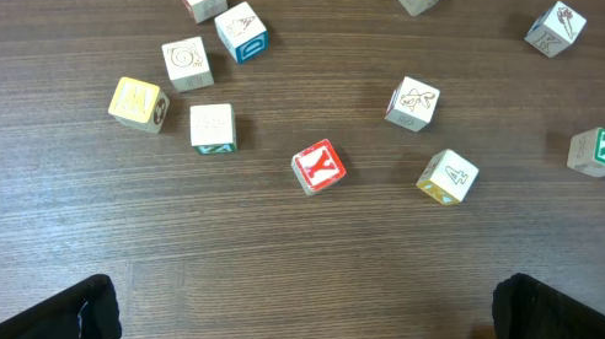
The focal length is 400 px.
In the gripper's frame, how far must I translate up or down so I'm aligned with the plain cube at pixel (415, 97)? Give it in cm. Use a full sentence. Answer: For the arm to point straight at the plain cube at pixel (415, 97), its up/down shift in the tool frame is 2.5 centimetres down.
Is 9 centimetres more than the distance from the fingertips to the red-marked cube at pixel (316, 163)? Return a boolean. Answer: False
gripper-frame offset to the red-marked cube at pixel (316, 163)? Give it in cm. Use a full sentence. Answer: Measured from the fingertips in the gripper's own frame, the red-marked cube at pixel (316, 163) lies 0.3 centimetres right, 6.2 centimetres down and 18.8 centimetres forward.
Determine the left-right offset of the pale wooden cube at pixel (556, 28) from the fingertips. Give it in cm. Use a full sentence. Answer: I need to move sideways to line up with the pale wooden cube at pixel (556, 28), and the move is 20.7 centimetres right.
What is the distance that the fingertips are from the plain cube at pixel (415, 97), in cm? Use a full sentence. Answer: Distance from the claw tips to the plain cube at pixel (415, 97) is estimated at 24.2 centimetres.
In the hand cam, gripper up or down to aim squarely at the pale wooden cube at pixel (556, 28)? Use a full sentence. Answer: Pointing the TCP at the pale wooden cube at pixel (556, 28) means moving it in the image up.
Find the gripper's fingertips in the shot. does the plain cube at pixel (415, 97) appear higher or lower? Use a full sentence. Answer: In the shot, the plain cube at pixel (415, 97) appears higher than the gripper's fingertips.
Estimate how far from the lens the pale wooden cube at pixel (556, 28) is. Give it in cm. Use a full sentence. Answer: Relative to the camera, the pale wooden cube at pixel (556, 28) sits at a depth of 33.7 centimetres.
